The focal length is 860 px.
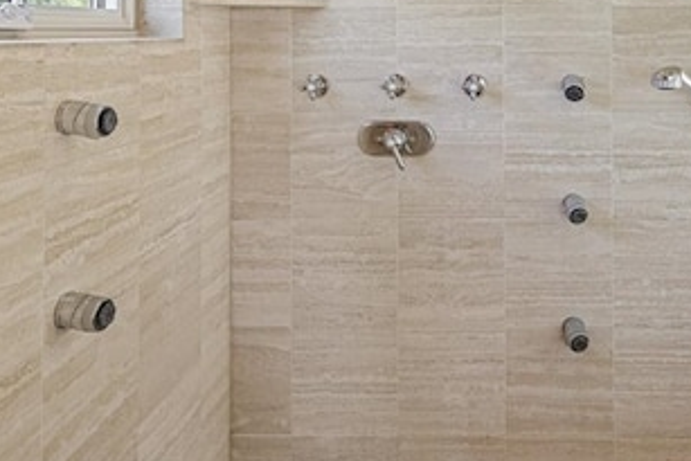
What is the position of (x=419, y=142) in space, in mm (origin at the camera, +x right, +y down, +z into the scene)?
(208, -245, 2377)

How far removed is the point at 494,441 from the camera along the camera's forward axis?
8.02 ft

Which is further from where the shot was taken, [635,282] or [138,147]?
[635,282]

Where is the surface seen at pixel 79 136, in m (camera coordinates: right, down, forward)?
(-0.47, -0.18, 1.65)

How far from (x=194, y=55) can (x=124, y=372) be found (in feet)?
2.66

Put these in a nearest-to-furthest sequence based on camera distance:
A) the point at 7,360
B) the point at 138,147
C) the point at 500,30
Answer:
the point at 7,360, the point at 138,147, the point at 500,30

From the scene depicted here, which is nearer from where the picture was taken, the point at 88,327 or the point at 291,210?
the point at 88,327

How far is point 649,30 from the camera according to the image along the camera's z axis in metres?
2.21

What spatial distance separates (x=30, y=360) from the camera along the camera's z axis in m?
1.57

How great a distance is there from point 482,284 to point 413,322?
23 centimetres

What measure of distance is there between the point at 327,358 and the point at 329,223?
15.1 inches

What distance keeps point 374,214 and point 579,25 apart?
78 cm

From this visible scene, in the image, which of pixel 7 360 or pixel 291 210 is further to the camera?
pixel 291 210

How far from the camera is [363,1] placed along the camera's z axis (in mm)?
2381

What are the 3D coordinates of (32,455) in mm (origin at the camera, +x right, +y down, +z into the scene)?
(-514, 373, 1589)

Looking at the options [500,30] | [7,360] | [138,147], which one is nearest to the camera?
[7,360]

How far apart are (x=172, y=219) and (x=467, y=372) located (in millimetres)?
914

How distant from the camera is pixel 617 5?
7.29 ft

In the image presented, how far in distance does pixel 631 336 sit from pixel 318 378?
0.89 meters

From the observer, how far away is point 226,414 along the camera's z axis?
257 cm

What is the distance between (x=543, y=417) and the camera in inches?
94.8

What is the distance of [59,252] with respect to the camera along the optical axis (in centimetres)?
164

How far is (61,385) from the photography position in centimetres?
168
